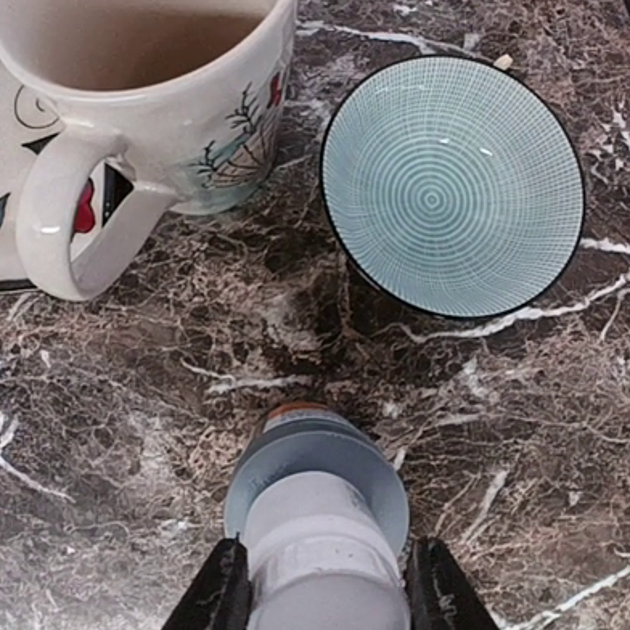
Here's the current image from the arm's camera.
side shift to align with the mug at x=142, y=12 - left: 74 millimetres
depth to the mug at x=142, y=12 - 190 millimetres
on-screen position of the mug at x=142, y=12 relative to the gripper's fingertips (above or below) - above
